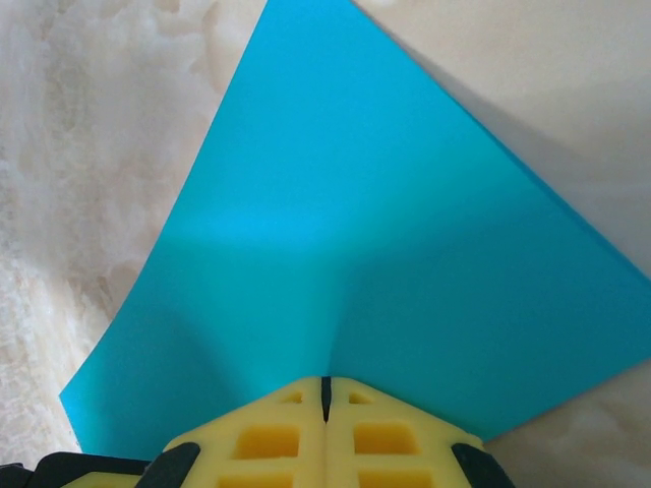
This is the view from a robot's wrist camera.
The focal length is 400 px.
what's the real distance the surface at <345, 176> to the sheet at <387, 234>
0.015 metres

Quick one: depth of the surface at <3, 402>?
0.342 metres

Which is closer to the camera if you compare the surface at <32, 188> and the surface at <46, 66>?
the surface at <46, 66>

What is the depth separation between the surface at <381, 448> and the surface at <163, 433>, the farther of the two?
0.082 metres

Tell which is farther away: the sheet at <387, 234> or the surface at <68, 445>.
the surface at <68, 445>

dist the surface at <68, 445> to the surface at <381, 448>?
0.251 metres

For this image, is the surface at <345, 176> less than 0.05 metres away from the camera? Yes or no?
no

